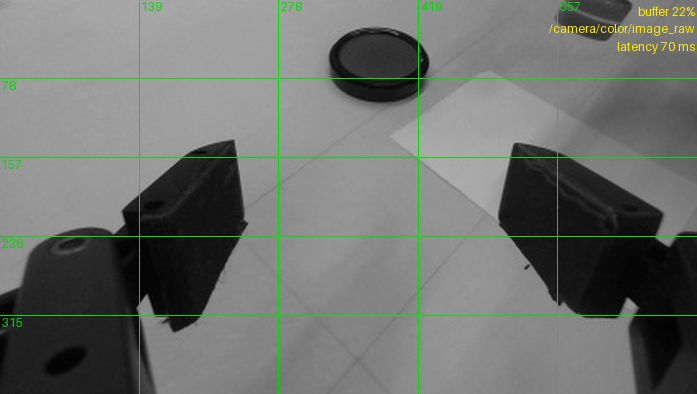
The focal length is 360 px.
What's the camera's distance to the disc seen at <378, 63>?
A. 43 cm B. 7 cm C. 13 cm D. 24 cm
D
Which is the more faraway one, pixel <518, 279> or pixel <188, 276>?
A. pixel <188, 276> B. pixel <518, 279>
B
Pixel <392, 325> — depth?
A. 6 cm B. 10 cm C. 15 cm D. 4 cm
C
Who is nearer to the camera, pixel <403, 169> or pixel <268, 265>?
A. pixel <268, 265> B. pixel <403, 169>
A
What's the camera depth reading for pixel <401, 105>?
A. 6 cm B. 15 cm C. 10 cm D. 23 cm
D
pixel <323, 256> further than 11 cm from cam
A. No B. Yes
B
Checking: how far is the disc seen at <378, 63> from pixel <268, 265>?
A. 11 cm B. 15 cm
B
